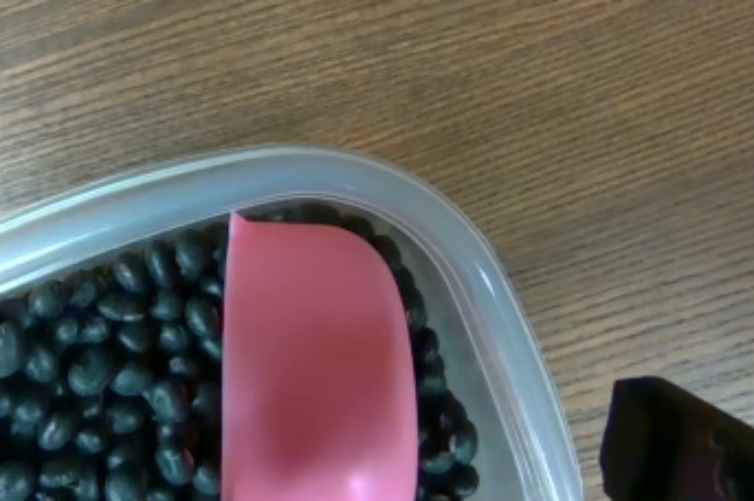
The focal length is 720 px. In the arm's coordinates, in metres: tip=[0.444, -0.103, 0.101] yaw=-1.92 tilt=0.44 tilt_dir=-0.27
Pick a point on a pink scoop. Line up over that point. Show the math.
Pink scoop: at (319, 455)
Going straight down, the gripper lands at: (288, 339)
Offset right in the picture ≈ 0.006 m
Offset up in the picture ≈ -0.020 m
Picture right, in the arm's axes = (cos(yaw), sin(yaw)) = (cos(-1.92), sin(-1.92)) = (-0.342, -0.940)
Picture up, in the arm's axes = (-sin(yaw), cos(yaw)) = (0.940, -0.342)
Move = offset right × picture right + offset up × picture up = 0.006 × (-0.342, -0.940) + (-0.020) × (0.940, -0.342) = (-0.021, 0.001) m
Target = tip + move = (0.444, -0.103) + (-0.021, 0.001) = (0.423, -0.102) m
Distance to move = √((-0.021)² + 0.001²) = 0.021 m
Lined up before the move (within 0.02 m)? 0.021 ≥ 0.02, so no
